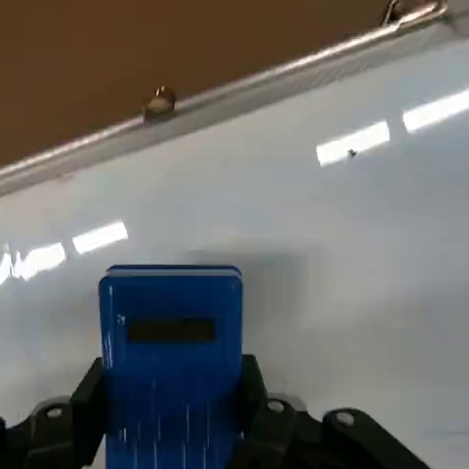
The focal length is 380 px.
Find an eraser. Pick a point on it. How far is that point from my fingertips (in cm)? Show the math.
Where the fingertips would meet: at (177, 368), depth ≈ 15.6 cm
Eraser: at (172, 331), depth ≈ 12.7 cm
Forward = object depth − fingertip depth = 12.7 − 15.6 = -2.9 cm
Right of the fingertips ≈ 0.0 cm
Down from the fingertips ≈ -2.2 cm
Total distance = √(forward² + right² + down²) = √((-2.9)² + 0.0² + (-2.2)²) = 3.6 cm
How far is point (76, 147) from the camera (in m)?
0.200
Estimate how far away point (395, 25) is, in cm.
16.7
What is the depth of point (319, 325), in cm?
18.1
